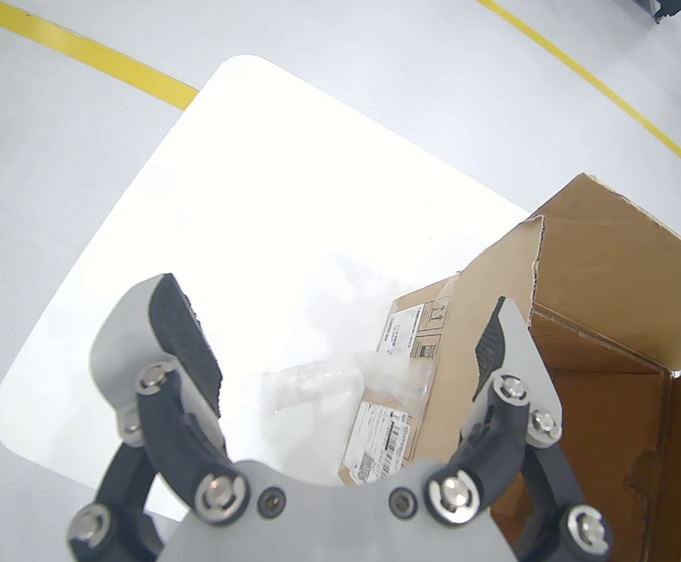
pixel x=472, y=214 camera range (millimeters) = 511
nearer to lens (pixel x=523, y=343 / pixel x=442, y=151) = pixel x=523, y=343
pixel x=30, y=453 to pixel x=236, y=221 straight line (millimeters) = 343
